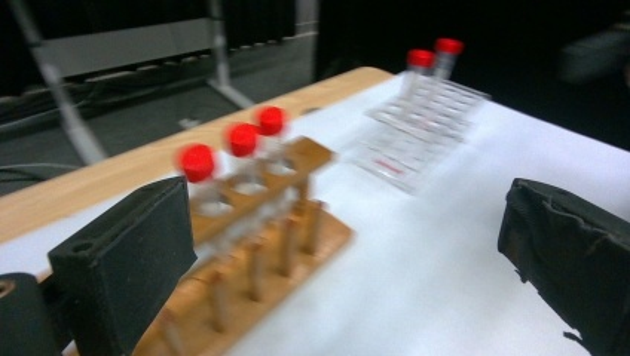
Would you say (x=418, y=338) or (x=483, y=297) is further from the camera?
(x=483, y=297)

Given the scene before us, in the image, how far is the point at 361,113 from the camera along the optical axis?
1.634 feet

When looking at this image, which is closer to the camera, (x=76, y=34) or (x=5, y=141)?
(x=5, y=141)

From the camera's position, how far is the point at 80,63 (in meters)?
1.353

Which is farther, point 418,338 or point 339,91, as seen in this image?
point 339,91

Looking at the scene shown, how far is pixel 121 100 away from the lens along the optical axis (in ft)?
5.497

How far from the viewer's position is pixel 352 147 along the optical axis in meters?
0.425

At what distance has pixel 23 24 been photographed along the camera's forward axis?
1138 mm

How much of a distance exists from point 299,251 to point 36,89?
6.696 ft

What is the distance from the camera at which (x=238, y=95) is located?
1755 millimetres

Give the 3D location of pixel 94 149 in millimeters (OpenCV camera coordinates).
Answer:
(-905, -122, 1313)

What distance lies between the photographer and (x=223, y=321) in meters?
0.209

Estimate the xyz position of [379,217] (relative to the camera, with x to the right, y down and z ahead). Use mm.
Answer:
(66, 40, 331)

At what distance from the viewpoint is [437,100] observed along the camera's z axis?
1.272ft

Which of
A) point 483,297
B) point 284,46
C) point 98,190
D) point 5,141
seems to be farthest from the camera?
point 284,46

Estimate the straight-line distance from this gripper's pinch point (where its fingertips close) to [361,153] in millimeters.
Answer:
307

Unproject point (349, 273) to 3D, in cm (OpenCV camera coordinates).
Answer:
(3.0, 8.2, 27.7)

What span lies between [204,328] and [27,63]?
2.022 metres

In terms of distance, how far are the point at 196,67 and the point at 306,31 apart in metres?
1.124

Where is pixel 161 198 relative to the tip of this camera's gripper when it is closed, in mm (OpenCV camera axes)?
(-45, -3, -39)

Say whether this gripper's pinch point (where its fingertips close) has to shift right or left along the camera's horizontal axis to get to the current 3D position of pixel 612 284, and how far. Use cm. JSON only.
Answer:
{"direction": "right", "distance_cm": 4.6}

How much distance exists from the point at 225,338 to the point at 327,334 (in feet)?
0.240

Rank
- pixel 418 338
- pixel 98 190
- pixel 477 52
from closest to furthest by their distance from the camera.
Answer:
pixel 418 338
pixel 98 190
pixel 477 52

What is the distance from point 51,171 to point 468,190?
1.483 m

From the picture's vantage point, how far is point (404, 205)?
1.142ft

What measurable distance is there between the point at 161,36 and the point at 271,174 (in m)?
1.598

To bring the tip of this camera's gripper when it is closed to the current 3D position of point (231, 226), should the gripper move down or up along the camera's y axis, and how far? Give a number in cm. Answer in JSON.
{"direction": "down", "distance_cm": 2.3}
